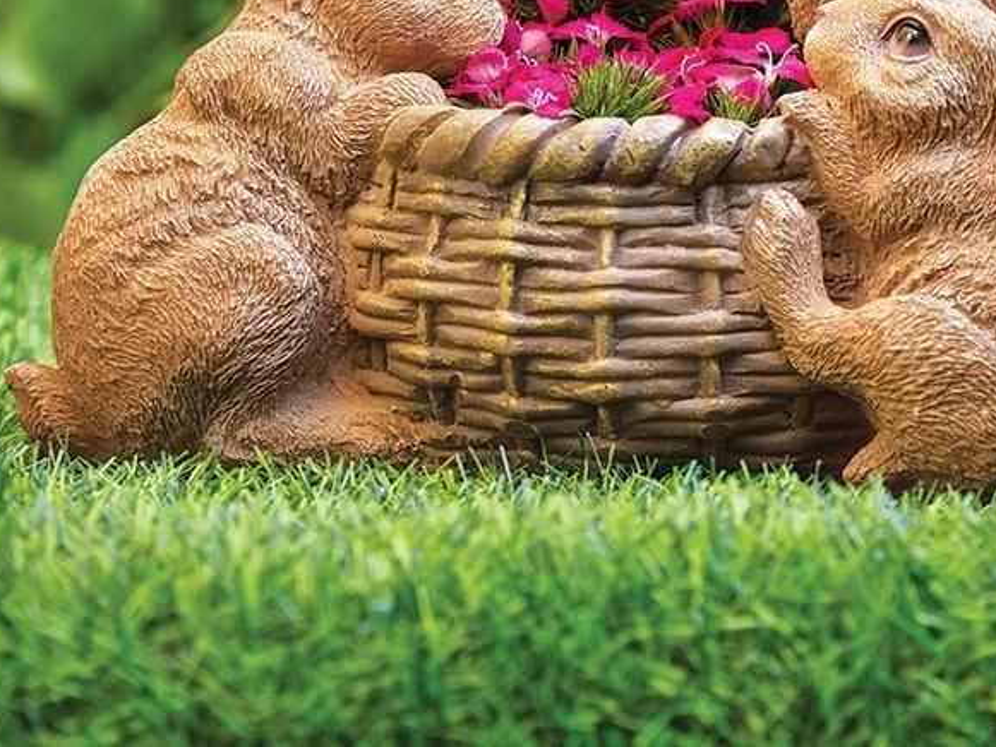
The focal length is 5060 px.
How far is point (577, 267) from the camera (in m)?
1.330
